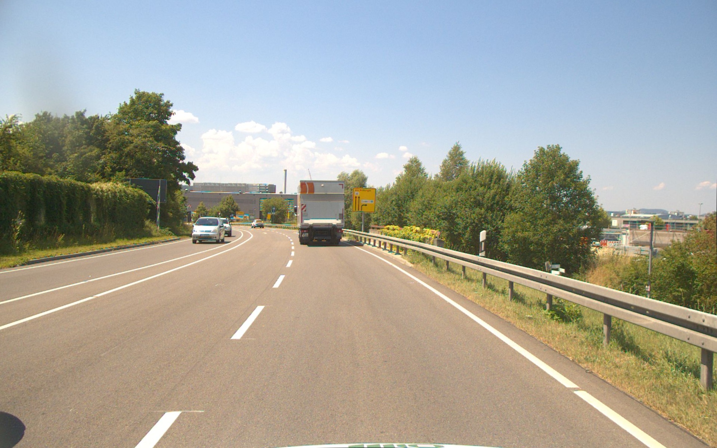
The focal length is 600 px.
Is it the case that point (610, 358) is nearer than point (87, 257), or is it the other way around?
point (610, 358)

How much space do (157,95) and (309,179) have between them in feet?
87.5

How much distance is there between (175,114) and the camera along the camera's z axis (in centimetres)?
5516

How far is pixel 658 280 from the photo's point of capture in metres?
23.2

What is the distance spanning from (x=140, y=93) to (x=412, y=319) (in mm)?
50054

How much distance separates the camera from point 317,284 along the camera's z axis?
1405 centimetres

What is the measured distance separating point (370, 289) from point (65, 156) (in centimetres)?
3619

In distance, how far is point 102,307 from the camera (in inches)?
402

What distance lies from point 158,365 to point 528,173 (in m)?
34.6

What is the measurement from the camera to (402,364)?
248 inches

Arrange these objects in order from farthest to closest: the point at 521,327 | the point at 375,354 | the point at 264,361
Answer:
the point at 521,327 → the point at 375,354 → the point at 264,361

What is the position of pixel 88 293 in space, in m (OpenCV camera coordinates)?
(-5.53, 1.40, 12.08)

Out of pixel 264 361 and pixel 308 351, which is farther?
pixel 308 351

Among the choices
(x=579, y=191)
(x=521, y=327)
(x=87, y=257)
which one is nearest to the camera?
(x=521, y=327)

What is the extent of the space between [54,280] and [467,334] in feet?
36.1

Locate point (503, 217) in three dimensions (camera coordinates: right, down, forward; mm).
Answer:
(10497, -214, 45565)

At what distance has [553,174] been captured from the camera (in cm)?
3718

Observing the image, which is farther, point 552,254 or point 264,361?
point 552,254

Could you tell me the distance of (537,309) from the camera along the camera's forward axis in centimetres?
964

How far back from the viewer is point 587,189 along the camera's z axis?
3756 cm

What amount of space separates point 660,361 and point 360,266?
1341 centimetres

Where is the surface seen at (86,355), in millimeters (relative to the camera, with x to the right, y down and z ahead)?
(-3116, 1445, 6755)

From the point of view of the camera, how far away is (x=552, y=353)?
6.97 meters
